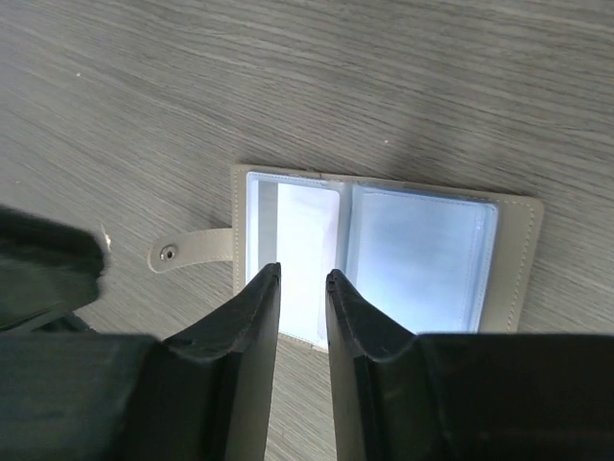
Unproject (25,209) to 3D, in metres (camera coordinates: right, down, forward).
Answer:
(-0.270, -0.019, 0.355)

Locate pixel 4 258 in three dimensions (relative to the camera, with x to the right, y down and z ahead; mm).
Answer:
(-85, 8, 104)

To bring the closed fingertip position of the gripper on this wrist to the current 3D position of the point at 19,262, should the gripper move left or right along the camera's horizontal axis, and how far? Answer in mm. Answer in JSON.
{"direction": "left", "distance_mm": 80}

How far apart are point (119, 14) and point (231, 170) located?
0.430ft

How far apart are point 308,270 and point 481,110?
0.378 feet

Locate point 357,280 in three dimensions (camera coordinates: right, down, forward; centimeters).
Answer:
(2.6, 2.7, 20.1)

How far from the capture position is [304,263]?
0.209m

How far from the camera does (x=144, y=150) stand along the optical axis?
260 mm

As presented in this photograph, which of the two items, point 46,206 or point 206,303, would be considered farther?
point 46,206

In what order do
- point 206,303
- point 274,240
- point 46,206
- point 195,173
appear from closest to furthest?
point 274,240 < point 195,173 < point 206,303 < point 46,206

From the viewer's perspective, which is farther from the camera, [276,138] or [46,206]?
[46,206]

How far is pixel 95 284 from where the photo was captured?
121 mm

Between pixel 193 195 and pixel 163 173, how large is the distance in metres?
0.029

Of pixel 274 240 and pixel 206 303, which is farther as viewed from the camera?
pixel 206 303

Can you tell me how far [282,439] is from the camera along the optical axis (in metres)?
0.259

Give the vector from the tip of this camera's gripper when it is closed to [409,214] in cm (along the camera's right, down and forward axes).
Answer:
(5.1, -2.5, 3.2)

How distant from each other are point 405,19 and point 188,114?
0.138 meters

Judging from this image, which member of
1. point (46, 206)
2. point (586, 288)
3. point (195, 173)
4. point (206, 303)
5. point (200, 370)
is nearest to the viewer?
point (200, 370)

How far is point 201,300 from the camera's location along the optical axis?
0.872ft

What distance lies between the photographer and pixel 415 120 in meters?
0.172

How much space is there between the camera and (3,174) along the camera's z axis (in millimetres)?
360

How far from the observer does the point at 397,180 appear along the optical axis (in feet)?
0.595

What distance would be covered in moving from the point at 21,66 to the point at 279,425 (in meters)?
0.349

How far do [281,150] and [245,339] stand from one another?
148 millimetres

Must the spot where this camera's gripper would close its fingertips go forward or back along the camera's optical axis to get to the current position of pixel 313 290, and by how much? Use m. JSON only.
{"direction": "forward", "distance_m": 0.062}

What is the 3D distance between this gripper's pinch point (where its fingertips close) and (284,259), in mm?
65

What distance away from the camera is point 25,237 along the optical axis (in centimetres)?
11.2
